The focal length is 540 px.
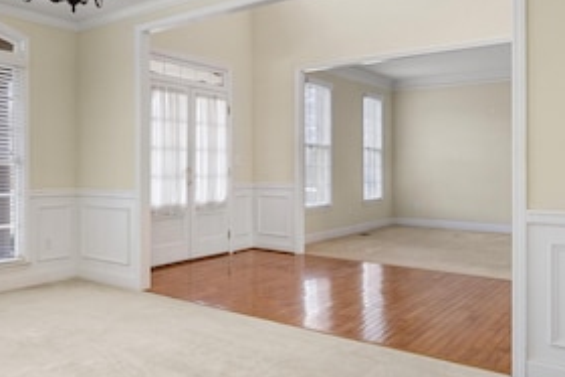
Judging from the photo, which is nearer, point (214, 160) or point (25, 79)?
point (25, 79)

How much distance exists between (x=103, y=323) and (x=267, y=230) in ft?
13.5

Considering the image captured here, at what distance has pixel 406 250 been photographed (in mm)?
8155

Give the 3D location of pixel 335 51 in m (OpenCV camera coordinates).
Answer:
(0.60, -1.80, 7.46)

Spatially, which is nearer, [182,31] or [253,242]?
[182,31]

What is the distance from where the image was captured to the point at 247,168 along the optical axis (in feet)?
25.7

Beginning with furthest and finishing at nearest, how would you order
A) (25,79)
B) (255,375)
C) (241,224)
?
(241,224)
(25,79)
(255,375)

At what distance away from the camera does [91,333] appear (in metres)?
3.64

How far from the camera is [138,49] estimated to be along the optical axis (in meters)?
5.07

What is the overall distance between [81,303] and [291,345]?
1872 mm

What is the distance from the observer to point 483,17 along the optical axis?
6830mm

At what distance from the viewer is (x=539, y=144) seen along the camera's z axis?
3.49 meters

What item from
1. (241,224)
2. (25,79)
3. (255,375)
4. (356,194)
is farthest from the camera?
(356,194)

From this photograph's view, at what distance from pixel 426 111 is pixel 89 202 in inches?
294

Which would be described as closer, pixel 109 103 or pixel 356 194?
pixel 109 103

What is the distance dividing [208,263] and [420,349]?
3392mm

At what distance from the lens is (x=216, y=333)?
3.89 metres

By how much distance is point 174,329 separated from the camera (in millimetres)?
3906

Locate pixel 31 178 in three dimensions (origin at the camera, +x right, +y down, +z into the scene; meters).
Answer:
(-2.49, -0.10, 4.91)

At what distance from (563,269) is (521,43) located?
1.27 m

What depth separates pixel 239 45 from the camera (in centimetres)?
766

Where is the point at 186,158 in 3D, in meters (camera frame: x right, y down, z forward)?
(-1.26, -0.39, 6.76)

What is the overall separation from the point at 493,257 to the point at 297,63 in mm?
3517
